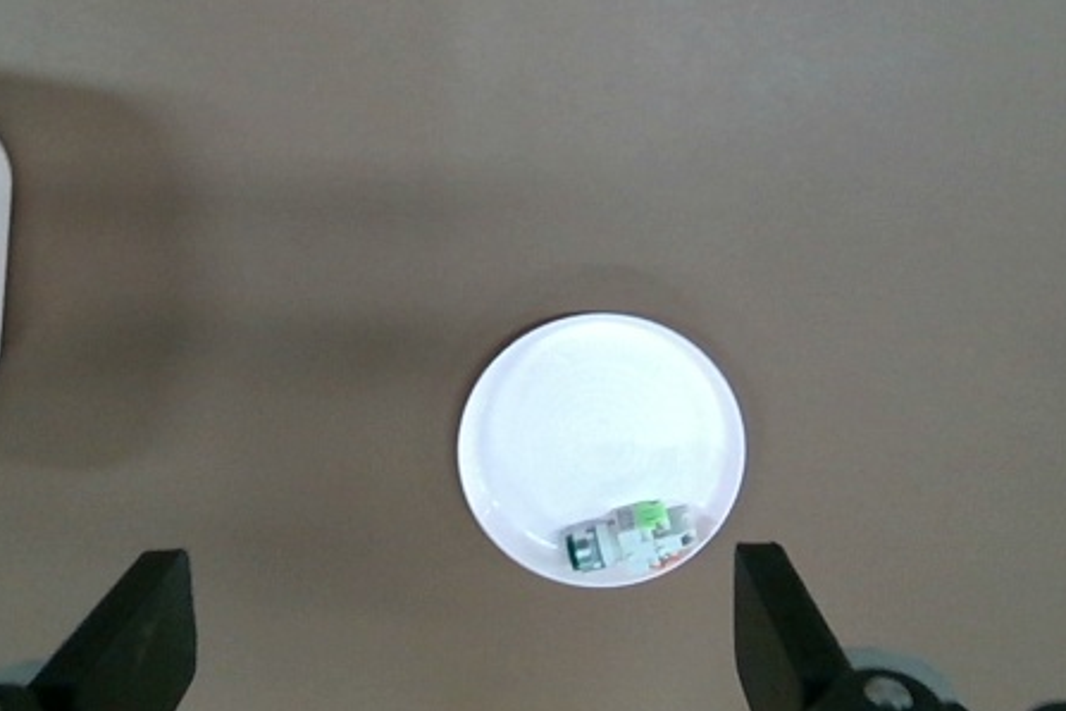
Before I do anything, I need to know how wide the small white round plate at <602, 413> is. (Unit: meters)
0.18 m.
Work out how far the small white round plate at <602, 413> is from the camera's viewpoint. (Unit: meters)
0.60 m.
